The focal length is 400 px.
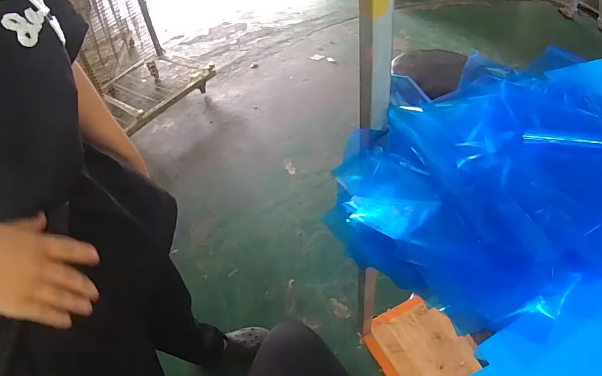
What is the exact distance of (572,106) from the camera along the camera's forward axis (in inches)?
17.33

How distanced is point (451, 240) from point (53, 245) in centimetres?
36.8

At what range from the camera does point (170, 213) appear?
568 millimetres

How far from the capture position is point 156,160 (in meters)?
1.91

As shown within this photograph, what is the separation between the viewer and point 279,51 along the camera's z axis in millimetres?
2490

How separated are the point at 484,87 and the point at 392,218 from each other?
0.780ft

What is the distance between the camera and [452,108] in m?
0.50

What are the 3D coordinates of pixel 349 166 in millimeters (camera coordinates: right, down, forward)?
(62, -28, 518)

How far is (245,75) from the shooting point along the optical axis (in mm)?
2303

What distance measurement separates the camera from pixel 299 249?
4.677ft

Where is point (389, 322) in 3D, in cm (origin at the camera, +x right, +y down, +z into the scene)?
(24.7, 37.3, 105.2)

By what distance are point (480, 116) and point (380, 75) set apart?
0.14 m

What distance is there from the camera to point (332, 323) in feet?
3.98

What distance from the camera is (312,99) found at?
2024 mm

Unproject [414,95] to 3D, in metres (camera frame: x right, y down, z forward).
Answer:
(0.154, -0.133, 0.536)
